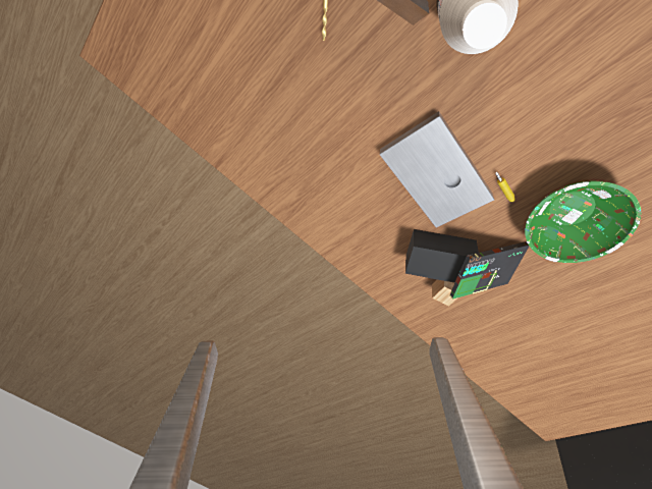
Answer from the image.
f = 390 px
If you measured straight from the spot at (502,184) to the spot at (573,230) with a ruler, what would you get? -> 12.5 cm.
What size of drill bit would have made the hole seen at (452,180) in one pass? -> 2.1 cm.
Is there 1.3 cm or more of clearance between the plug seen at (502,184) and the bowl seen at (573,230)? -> Yes.
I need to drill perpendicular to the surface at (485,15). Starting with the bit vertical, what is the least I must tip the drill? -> 0°.
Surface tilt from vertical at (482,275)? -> 58°.
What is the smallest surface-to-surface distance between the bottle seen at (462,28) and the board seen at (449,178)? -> 9.0 cm.
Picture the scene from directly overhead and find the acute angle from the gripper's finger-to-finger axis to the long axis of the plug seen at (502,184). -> 51°.
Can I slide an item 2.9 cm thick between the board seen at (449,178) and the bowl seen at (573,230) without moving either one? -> Yes.
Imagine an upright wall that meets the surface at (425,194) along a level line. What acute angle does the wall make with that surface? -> 90°.
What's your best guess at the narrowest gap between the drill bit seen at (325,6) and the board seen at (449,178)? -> 14.6 cm.
